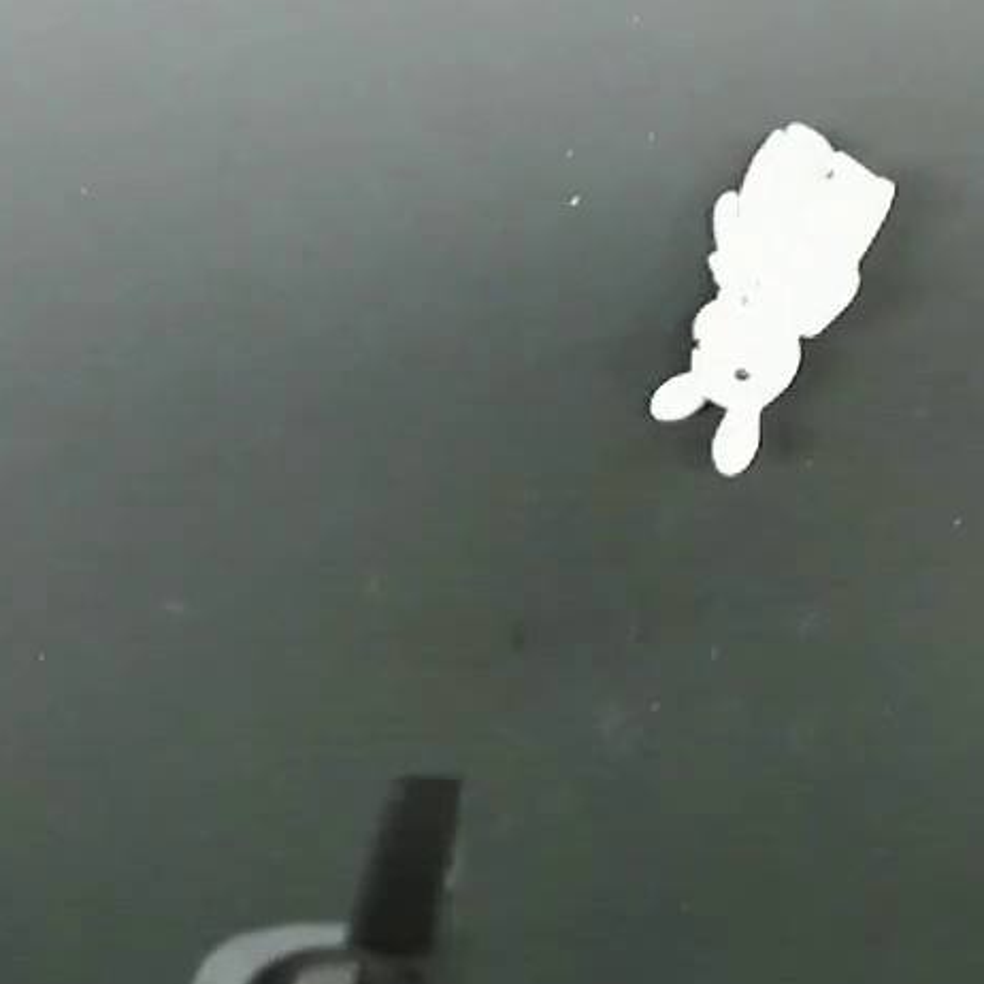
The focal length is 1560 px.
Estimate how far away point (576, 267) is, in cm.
47.0
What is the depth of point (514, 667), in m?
0.539
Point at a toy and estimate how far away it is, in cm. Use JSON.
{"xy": [797, 246], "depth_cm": 43.7}
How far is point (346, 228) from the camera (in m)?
0.466
